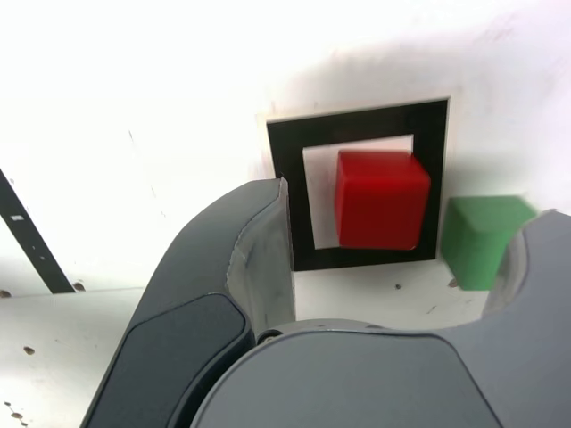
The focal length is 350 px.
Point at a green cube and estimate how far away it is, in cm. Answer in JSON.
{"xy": [482, 235], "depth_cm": 17.7}
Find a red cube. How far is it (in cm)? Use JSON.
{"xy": [379, 199], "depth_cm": 16.9}
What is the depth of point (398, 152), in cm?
19.7
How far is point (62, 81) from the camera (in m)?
0.188
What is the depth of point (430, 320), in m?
0.260
